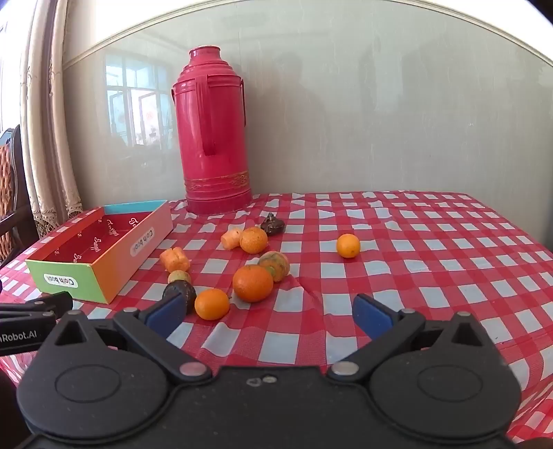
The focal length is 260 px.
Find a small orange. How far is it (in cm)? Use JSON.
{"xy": [212, 304], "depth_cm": 23.1}
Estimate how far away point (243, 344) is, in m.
0.21
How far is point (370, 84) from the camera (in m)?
0.51
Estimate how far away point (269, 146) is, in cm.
60.0
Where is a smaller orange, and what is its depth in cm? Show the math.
Position in the image: (254, 239)
Endpoints: (240, 240), (268, 240)
Apparent size = 268 - 240 = 28 px
Actual size: about 3.8 cm
Distance from the camera = focal length * actual size / apparent size = 260 * 3.8 / 28 = 35.3 cm
